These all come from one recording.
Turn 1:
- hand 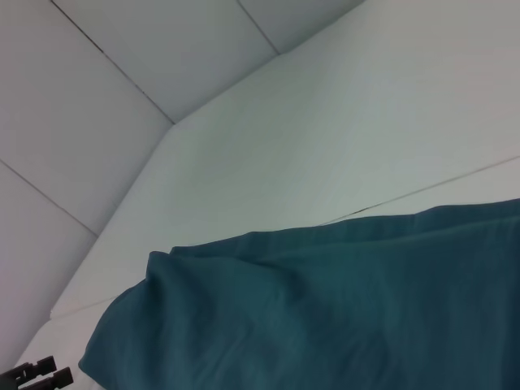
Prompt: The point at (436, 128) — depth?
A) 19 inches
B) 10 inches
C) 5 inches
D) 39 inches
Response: A

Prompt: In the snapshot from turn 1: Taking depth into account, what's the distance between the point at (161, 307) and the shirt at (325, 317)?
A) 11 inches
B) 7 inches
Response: A

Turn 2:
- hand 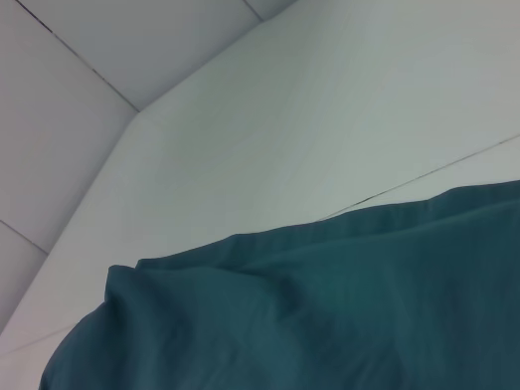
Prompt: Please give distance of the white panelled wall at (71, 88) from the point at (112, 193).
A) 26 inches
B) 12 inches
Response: B

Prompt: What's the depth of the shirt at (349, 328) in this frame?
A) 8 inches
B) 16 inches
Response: B

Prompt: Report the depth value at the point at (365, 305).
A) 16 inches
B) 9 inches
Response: A

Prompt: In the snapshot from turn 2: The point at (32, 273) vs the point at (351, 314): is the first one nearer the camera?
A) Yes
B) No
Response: B

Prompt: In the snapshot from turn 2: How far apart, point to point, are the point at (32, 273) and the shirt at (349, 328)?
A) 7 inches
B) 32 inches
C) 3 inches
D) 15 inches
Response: B

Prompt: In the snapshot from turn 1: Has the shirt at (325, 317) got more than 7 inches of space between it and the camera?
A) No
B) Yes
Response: B

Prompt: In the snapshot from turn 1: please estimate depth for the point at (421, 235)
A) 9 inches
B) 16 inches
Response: B

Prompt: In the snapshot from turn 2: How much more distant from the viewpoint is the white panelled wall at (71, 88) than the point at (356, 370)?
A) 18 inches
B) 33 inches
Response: B

